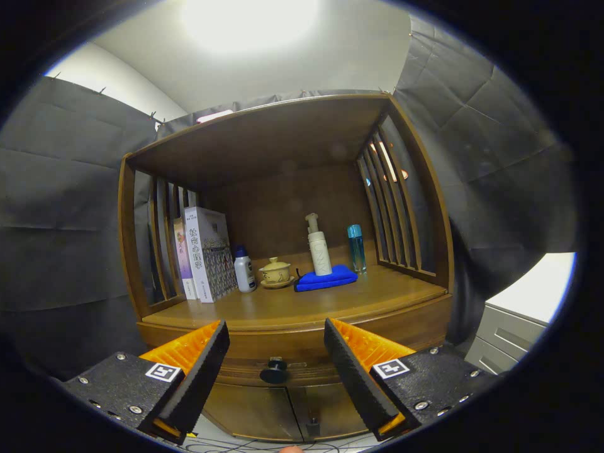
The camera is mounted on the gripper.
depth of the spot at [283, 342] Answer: I'd estimate 0.235 metres.
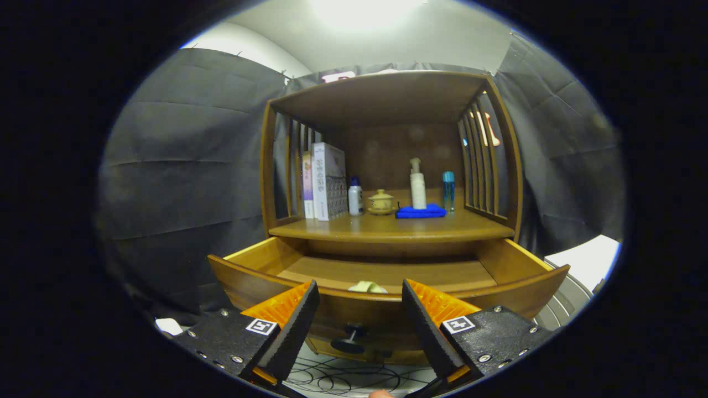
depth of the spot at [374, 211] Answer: I'd estimate 0.544 metres.
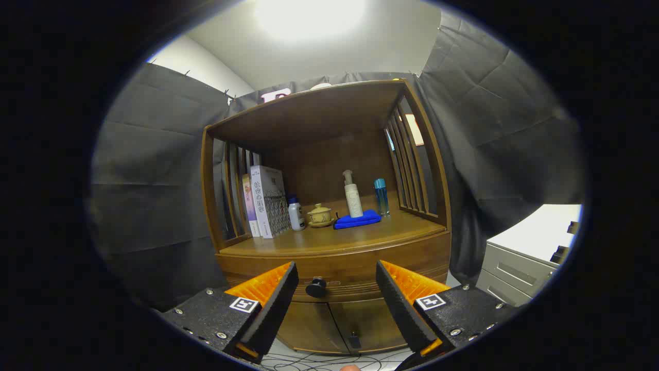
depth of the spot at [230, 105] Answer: I'd estimate 1.100 metres.
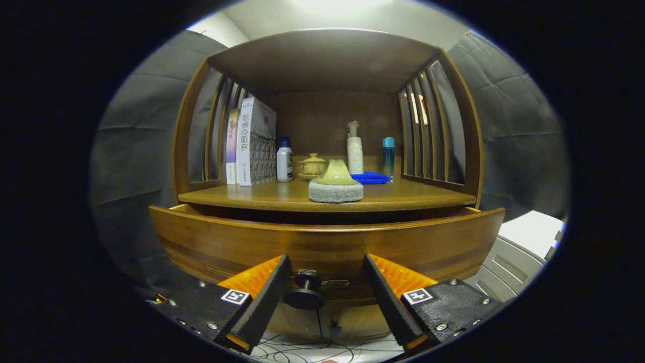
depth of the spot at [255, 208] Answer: I'd estimate 0.201 metres.
